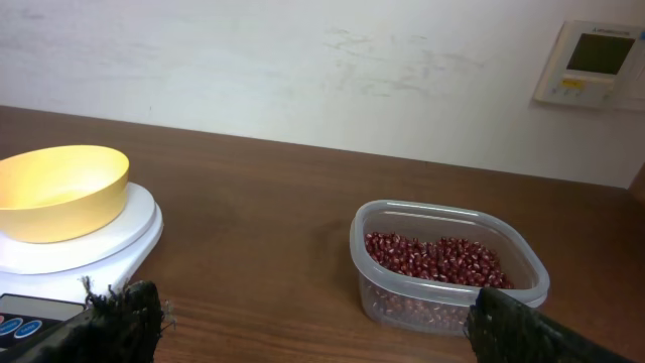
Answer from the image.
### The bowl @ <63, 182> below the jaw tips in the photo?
no

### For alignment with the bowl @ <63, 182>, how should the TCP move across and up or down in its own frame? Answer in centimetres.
left by 27.4 cm / down by 7.3 cm

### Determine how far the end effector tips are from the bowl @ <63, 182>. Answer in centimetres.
37.1 cm

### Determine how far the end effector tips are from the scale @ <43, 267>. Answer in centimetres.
28.8 cm

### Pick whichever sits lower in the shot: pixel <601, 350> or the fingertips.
pixel <601, 350>

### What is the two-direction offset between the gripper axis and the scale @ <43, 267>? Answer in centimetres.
left by 22.9 cm / down by 10.5 cm

